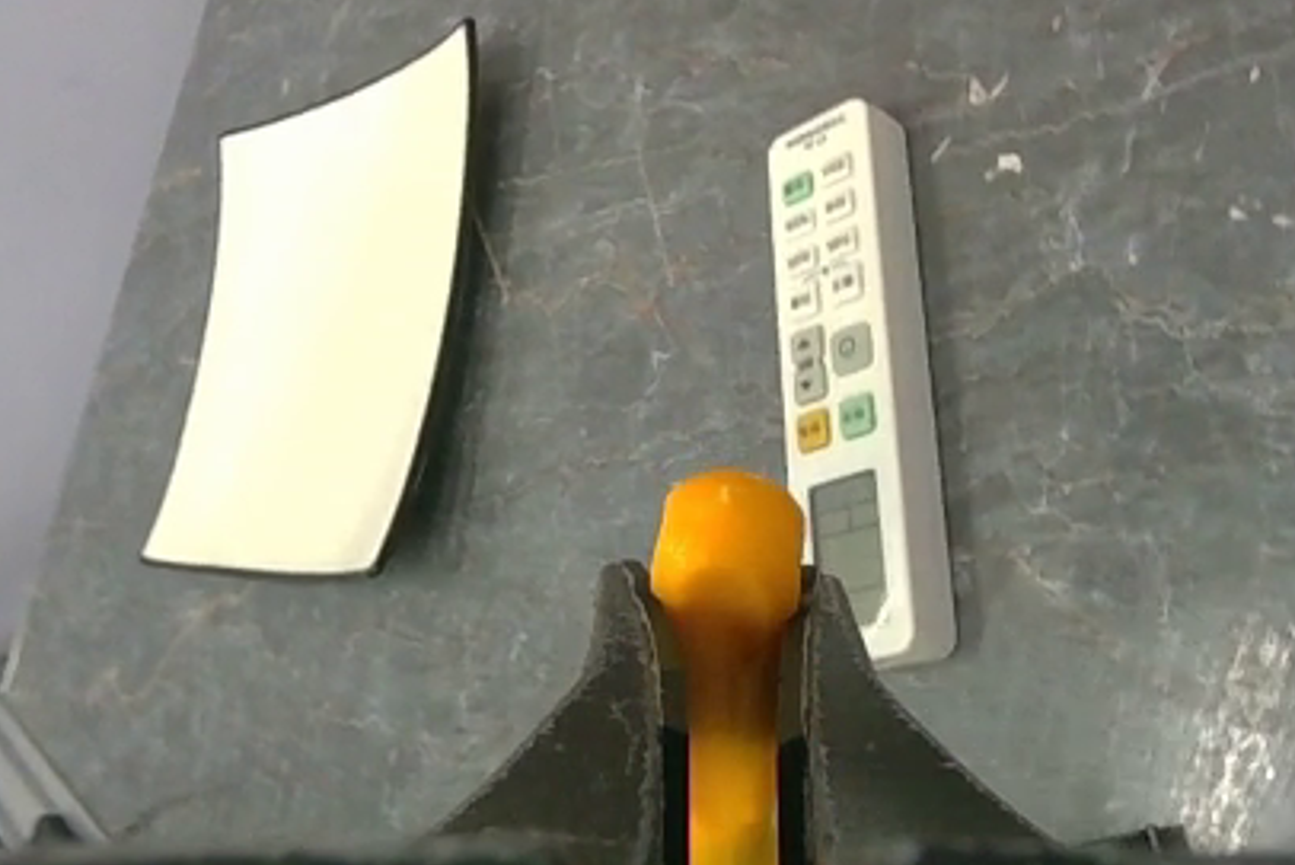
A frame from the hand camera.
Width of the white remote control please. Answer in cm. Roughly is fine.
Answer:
4cm
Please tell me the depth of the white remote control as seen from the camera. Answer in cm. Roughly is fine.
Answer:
32cm
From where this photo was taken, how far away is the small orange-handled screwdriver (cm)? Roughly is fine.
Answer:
13cm
